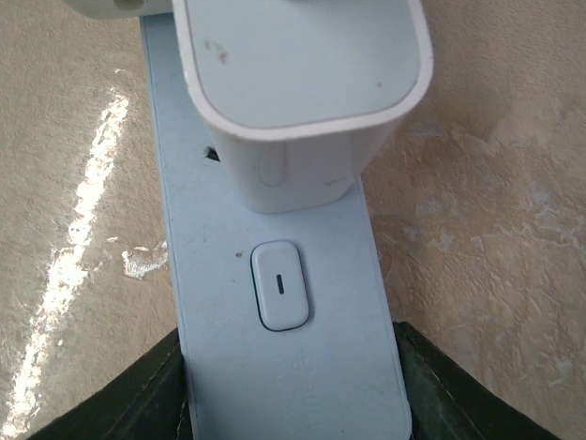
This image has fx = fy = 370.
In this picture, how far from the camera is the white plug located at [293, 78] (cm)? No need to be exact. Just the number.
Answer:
4
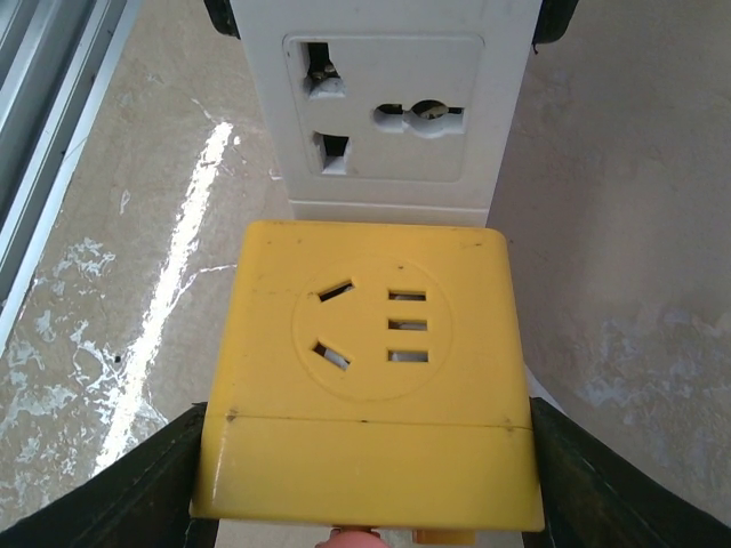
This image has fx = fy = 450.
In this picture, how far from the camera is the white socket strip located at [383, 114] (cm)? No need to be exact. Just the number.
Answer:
9
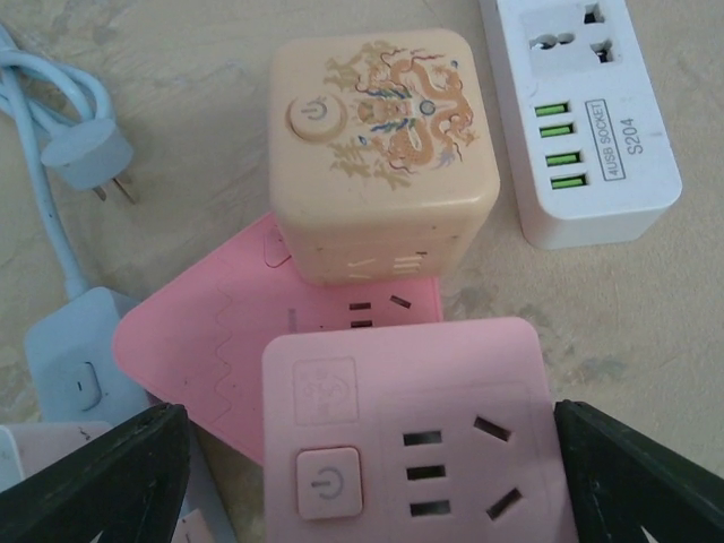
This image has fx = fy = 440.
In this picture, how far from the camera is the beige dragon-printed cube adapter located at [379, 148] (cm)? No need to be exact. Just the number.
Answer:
11
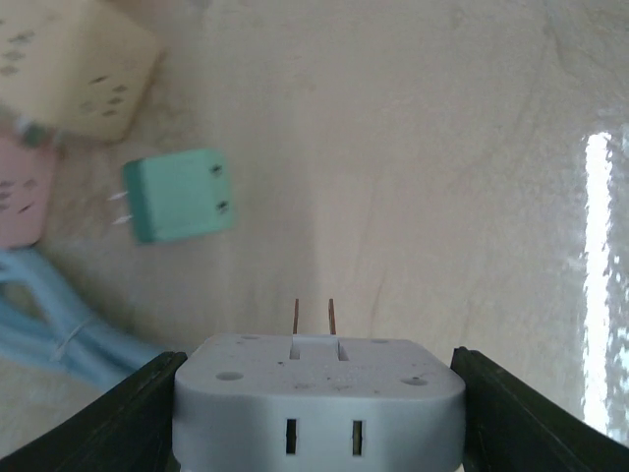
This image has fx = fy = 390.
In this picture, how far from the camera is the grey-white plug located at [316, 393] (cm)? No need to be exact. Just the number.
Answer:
7
